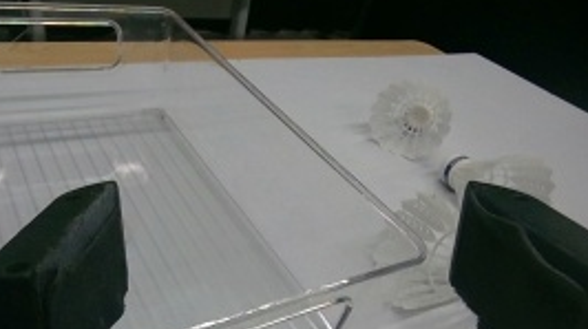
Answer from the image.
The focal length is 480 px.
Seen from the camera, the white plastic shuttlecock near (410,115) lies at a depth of 400 mm.
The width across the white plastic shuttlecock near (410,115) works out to 63 mm.
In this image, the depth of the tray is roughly 375 mm.
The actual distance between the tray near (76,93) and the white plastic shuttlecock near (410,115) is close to 271 mm.
